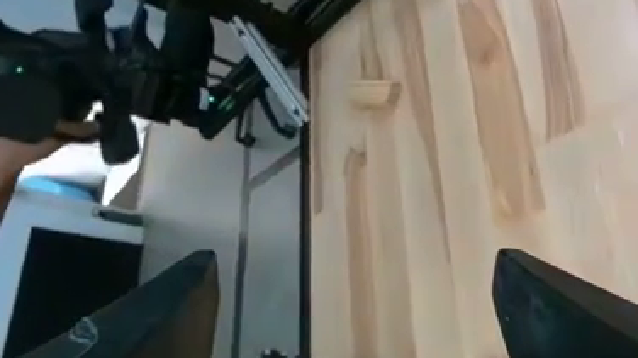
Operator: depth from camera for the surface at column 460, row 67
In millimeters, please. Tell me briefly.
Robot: Around 481 millimetres.
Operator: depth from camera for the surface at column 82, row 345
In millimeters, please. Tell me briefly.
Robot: Around 67 millimetres.
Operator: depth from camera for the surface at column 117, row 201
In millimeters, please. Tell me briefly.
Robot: Around 3970 millimetres.
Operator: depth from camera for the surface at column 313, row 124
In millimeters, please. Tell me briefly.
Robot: Around 668 millimetres.
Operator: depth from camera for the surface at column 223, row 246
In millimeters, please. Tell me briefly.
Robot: Around 2718 millimetres.
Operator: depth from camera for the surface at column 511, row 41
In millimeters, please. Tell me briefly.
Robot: Around 441 millimetres.
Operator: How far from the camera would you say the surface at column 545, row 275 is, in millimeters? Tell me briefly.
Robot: Roughly 91 millimetres.
